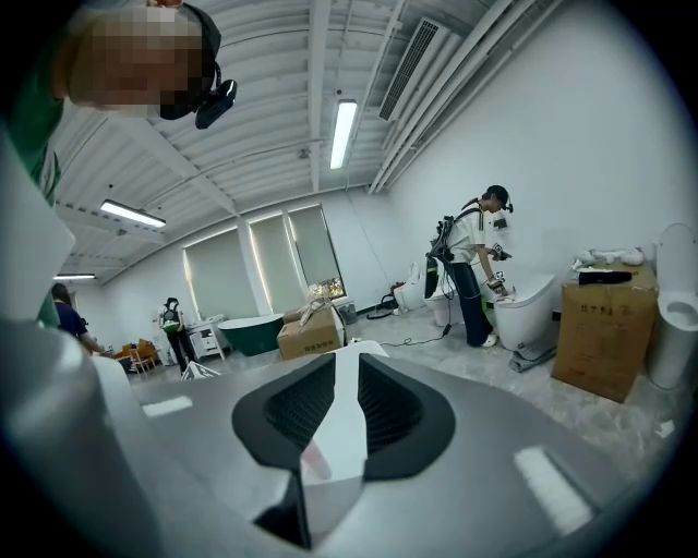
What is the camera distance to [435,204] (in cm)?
224.4

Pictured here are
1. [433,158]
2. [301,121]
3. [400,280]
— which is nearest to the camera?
[301,121]

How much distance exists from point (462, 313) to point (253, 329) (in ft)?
9.24

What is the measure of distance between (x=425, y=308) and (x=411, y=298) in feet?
0.95

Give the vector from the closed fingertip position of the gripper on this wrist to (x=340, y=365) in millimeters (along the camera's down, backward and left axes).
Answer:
(476, -735, 12)

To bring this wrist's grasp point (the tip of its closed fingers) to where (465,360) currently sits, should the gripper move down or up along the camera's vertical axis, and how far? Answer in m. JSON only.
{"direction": "down", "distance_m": 0.708}

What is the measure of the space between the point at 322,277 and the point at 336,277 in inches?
11.50

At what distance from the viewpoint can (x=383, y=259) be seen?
132.87 inches

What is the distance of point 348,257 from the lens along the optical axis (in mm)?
3349

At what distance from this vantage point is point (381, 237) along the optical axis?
11.130 ft

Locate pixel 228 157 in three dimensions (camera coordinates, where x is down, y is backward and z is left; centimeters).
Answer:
(-149.4, -166.0, 152.7)

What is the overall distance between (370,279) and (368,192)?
186.3 cm

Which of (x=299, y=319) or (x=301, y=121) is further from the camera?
(x=299, y=319)

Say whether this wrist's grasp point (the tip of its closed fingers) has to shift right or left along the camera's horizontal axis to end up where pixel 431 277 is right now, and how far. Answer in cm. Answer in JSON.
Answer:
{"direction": "right", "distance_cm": 81.1}

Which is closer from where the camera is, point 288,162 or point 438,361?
point 438,361

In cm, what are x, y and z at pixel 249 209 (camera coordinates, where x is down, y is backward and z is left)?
(-119.1, -288.2, 186.2)

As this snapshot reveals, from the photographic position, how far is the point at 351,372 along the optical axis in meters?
0.78

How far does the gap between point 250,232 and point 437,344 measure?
12.275 feet

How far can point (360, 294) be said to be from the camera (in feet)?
10.91

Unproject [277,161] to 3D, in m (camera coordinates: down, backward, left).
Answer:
(-1.647, -2.143, 1.008)

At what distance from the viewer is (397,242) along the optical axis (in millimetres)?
3411

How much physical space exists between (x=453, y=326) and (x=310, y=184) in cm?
331.0

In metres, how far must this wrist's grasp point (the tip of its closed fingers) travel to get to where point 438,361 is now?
1.60

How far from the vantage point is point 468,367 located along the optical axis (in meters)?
1.01

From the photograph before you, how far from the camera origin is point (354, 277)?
10.957 feet

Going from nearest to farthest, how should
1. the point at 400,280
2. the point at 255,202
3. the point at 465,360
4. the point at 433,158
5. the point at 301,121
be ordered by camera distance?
the point at 465,360
the point at 301,121
the point at 433,158
the point at 255,202
the point at 400,280

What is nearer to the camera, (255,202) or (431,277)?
(431,277)
